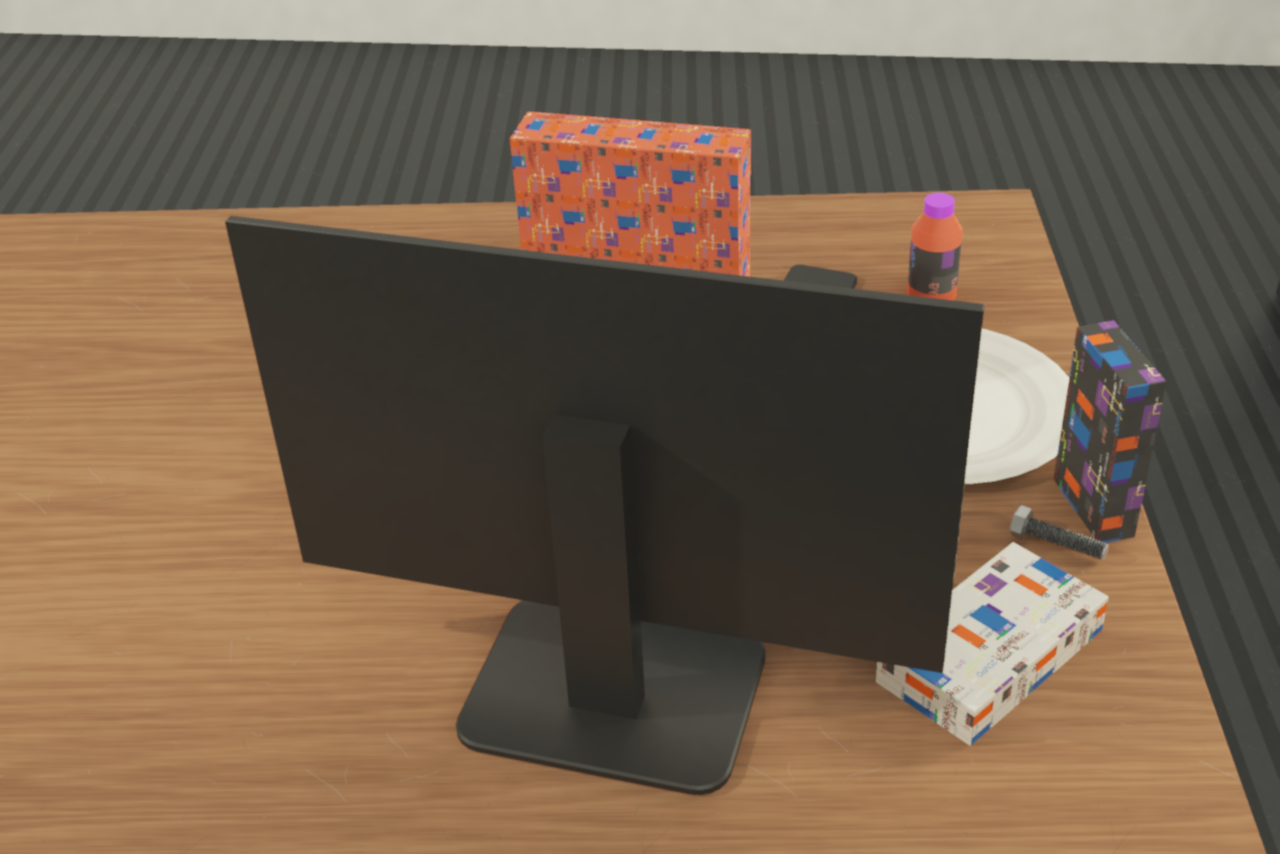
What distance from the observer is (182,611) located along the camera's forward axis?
135.8 cm

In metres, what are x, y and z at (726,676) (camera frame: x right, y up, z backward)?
(0.069, -0.199, -1.260)

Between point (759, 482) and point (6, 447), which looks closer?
point (759, 482)

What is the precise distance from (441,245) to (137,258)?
35.94 inches

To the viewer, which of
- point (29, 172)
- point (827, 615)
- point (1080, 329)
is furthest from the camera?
point (29, 172)

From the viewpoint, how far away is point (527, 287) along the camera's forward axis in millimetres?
1037

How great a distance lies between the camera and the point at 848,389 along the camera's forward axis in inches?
39.96

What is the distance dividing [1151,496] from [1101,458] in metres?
1.208

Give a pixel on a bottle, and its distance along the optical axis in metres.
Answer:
(935, 250), 1.642 metres

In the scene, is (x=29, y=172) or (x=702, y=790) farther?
(x=29, y=172)

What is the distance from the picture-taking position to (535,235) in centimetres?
144.8

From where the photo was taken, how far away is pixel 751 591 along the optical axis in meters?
1.148

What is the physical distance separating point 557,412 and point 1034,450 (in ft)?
1.849

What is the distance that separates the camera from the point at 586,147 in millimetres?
1378

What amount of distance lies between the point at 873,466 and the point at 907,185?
233.2cm

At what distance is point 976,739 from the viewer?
3.966 feet

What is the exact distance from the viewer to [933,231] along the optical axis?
5.365 ft

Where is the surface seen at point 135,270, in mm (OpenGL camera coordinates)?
(-576, 179, -1806)
